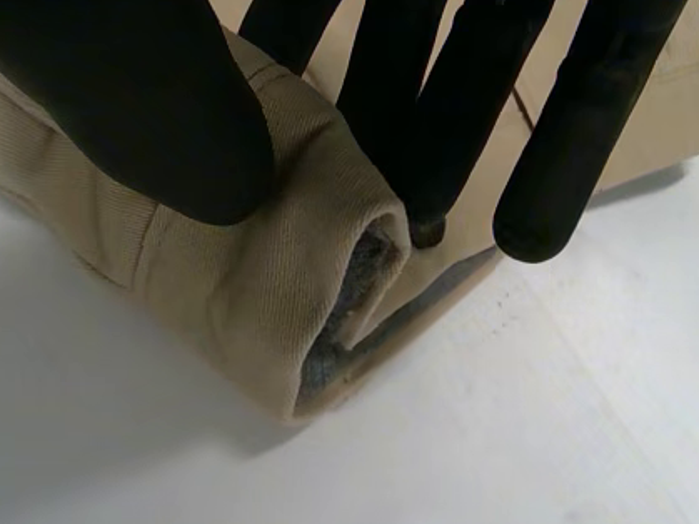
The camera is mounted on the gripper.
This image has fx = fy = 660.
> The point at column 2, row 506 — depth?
12.0 centimeters.
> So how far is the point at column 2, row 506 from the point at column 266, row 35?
10.4 centimeters.
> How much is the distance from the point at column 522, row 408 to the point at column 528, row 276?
5.4 centimeters.
